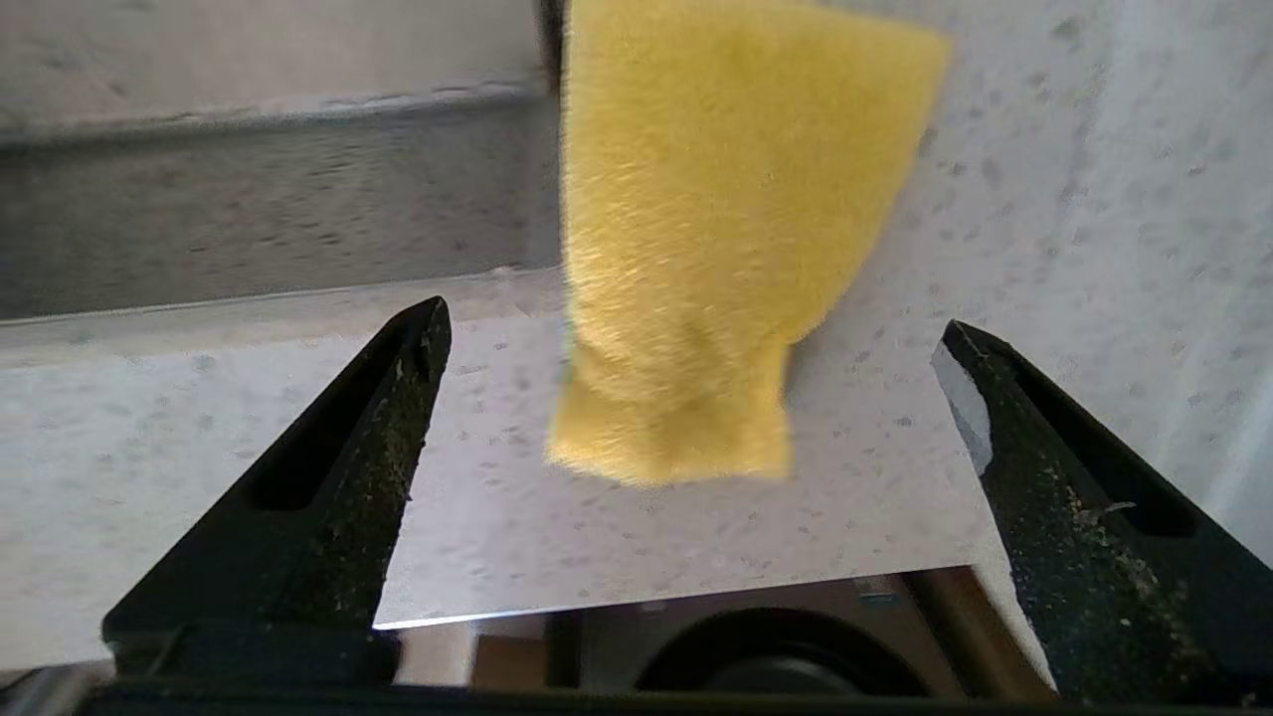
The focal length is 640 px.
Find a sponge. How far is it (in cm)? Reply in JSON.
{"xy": [717, 248], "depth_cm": 11.2}
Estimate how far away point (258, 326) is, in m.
0.148
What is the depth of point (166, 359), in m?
0.147
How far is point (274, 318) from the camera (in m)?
0.149
